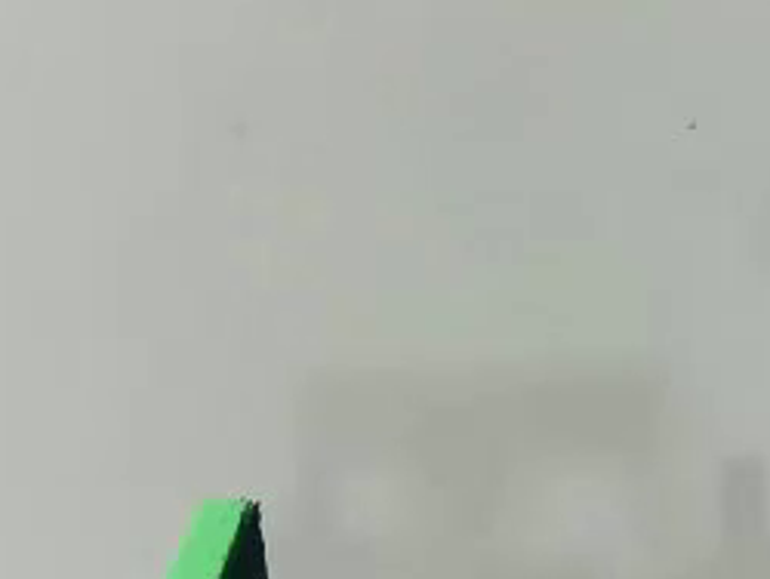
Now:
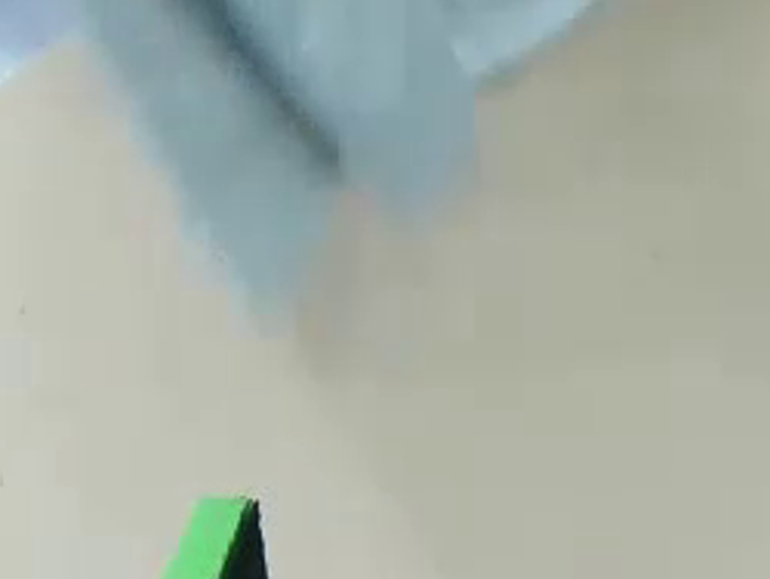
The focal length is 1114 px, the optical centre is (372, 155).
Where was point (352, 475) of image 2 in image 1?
[129, 510]
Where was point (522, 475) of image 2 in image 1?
[437, 537]
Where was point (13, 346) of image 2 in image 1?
out of view
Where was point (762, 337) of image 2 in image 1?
out of view
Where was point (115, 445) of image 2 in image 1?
out of view
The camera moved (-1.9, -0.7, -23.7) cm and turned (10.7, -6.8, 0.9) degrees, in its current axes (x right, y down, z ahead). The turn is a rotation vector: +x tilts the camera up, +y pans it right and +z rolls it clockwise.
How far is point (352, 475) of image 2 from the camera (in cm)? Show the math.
Match in image 1: (129, 510)
Lens distortion: too large to triangulate
Depth by eye ≈ 48.5 cm
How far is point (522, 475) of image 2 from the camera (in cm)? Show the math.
Match in image 1: (437, 537)
Lens distortion: too large to triangulate
Depth by eye ≈ 45.5 cm
